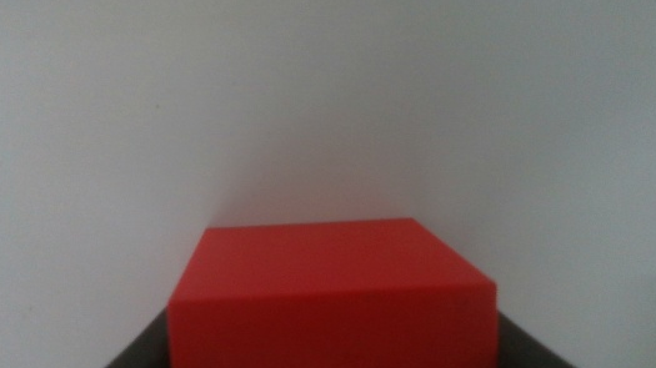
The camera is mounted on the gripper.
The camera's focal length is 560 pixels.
Measured point to point, the spot at (587, 296) and the cube at (332, 318) are 9 cm apart.
The extra depth of the spot at (25, 167) over the cube at (332, 318) is 4 cm.
Between the spot at (431, 3) and the spot at (424, 256), the one lying at greater depth is the spot at (431, 3).
The picture puts the spot at (288, 90) at a depth of 13 cm.
